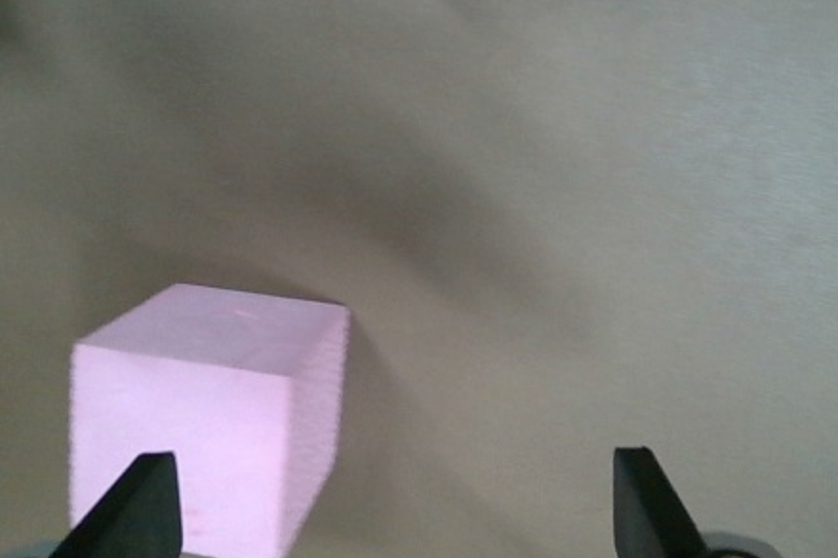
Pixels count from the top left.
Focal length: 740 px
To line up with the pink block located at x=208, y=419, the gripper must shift left.
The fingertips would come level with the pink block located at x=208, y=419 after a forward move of 3.8 centimetres.
